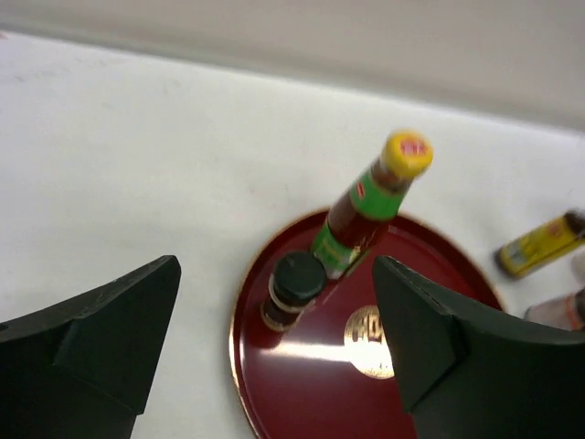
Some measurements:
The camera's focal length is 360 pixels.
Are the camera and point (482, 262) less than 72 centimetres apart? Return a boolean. True
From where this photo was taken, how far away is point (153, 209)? About 39.1 centimetres.
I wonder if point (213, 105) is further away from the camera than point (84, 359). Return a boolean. True
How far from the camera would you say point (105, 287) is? About 10.5 centimetres.
